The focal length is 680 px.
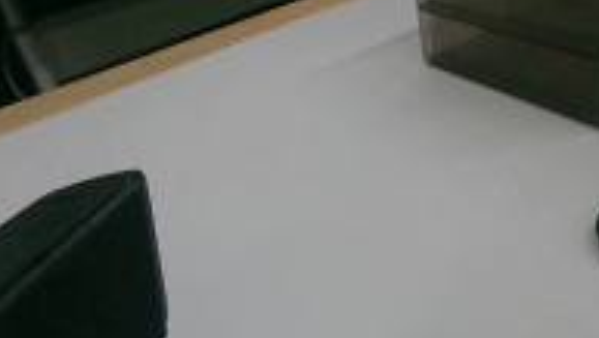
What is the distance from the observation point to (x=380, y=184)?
0.990 ft

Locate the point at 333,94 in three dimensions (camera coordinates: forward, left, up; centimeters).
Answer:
(39.3, -2.1, 4.2)

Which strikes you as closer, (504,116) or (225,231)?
(225,231)

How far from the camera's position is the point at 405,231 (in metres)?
0.27

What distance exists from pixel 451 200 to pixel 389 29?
0.712 feet

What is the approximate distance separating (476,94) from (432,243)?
0.13 metres

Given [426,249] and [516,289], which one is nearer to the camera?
[516,289]

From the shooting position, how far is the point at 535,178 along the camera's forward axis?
11.01 inches

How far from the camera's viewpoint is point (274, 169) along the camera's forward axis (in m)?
0.34

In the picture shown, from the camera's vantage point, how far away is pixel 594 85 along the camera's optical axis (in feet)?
0.96

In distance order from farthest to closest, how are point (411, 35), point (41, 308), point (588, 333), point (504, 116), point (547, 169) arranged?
point (411, 35) > point (504, 116) > point (547, 169) > point (588, 333) > point (41, 308)

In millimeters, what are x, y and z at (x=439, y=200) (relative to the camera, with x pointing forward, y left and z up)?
(281, -60, -13)

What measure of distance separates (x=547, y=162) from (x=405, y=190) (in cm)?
6.5

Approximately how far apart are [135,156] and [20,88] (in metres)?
1.67

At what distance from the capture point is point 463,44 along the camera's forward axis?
363mm

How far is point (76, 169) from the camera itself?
37.9cm

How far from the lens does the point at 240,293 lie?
0.849 feet

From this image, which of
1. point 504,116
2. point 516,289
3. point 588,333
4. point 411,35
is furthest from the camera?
point 411,35

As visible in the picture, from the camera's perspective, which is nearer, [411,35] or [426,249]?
[426,249]

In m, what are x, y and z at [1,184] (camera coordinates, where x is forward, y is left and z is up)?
(0.379, 0.148, -0.009)

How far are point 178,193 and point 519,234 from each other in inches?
6.41

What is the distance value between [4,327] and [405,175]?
24.8cm

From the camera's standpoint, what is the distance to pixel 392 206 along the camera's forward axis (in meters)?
0.28
